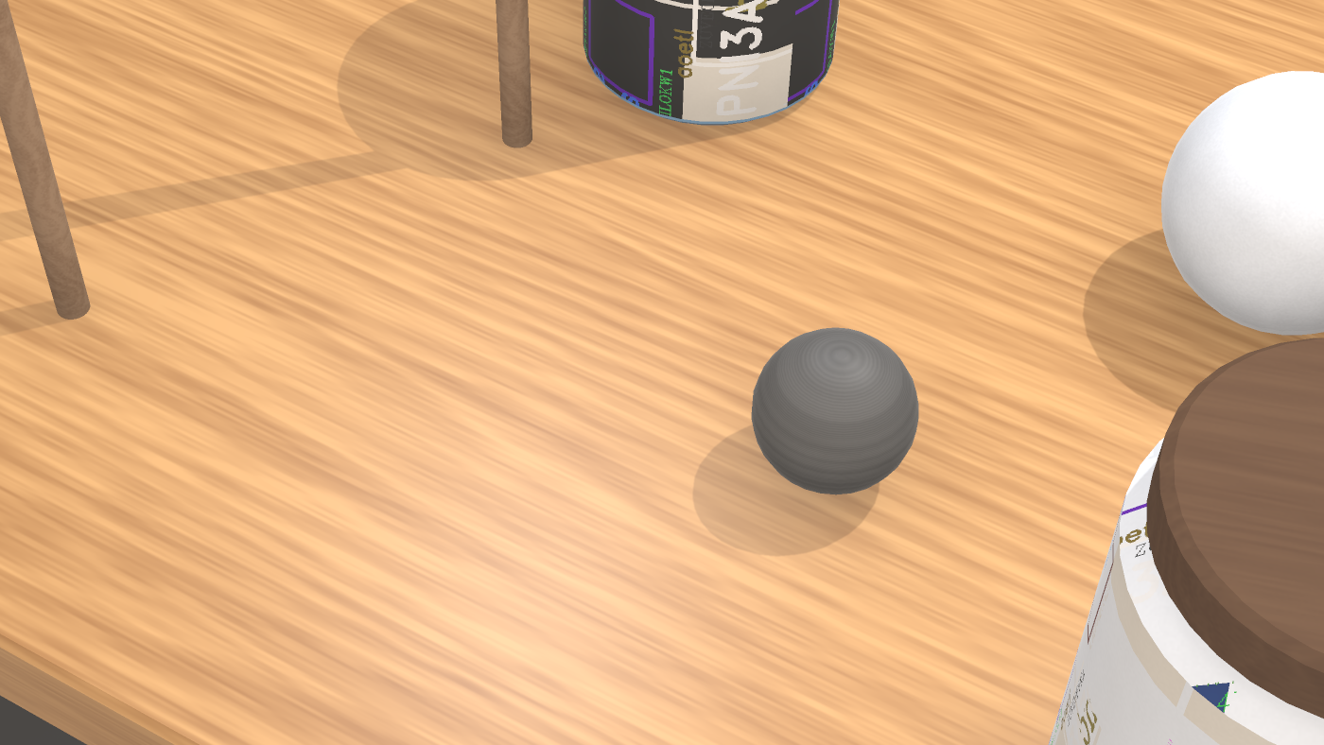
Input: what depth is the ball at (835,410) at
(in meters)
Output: 0.470
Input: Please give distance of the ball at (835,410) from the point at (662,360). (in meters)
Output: 0.070
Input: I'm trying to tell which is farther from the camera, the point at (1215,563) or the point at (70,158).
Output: point at (70,158)
